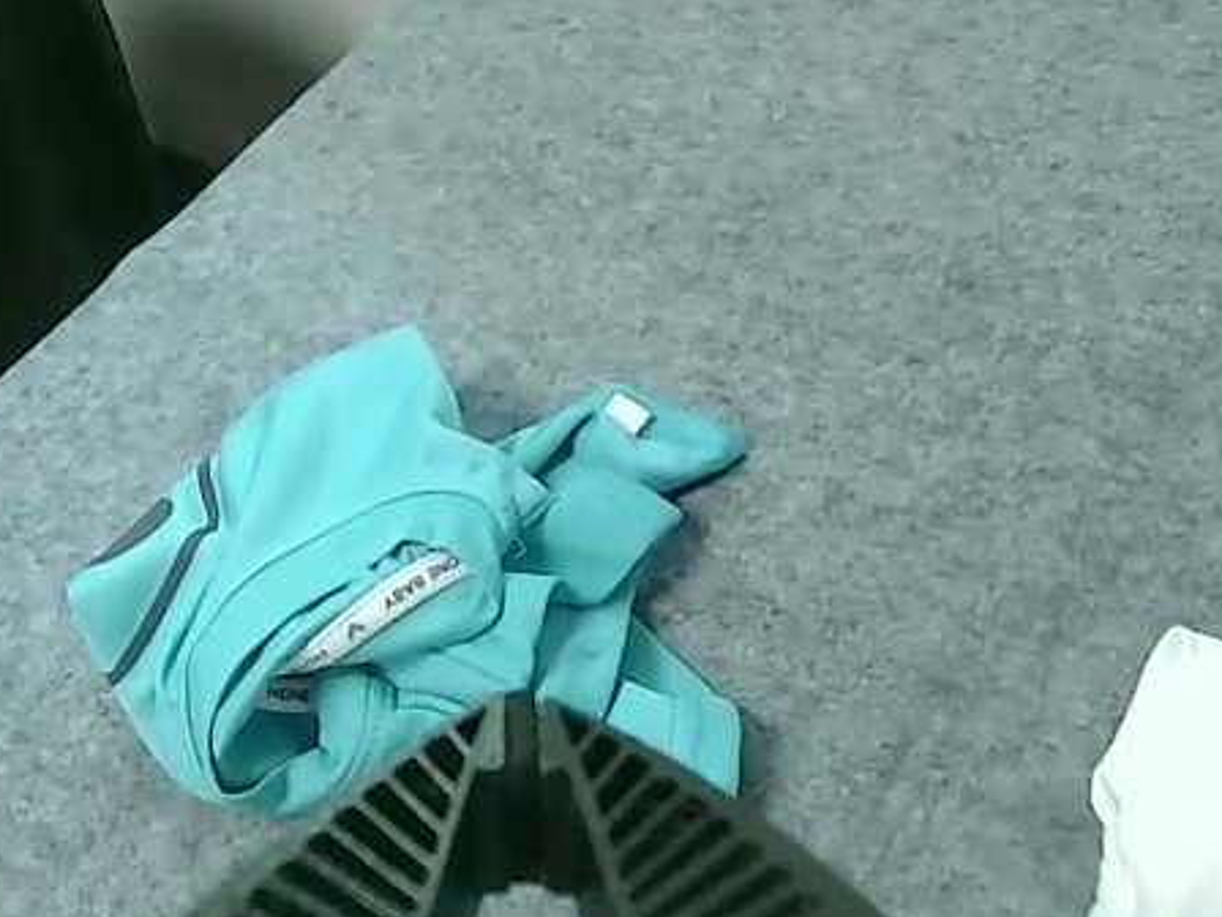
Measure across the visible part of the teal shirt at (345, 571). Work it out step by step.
Physical span ~ 16.3 cm
Opposite edges: (71, 586), (649, 555)
Apparent span = sqrt((649 - 71)**2 + (586 - 555)**2) = 579 px
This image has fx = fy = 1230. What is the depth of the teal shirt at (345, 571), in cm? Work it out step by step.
Distance = focal length * physical span / apparent span = 1230 * 16.3 / 579 = 34.6 cm
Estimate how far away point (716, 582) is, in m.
0.368
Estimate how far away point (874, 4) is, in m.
0.509
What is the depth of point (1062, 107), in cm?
45.3
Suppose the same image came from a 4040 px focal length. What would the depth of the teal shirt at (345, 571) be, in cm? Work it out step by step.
Distance = focal length * physical span / apparent span = 4040 * 16.3 / 579 = 113.7 cm
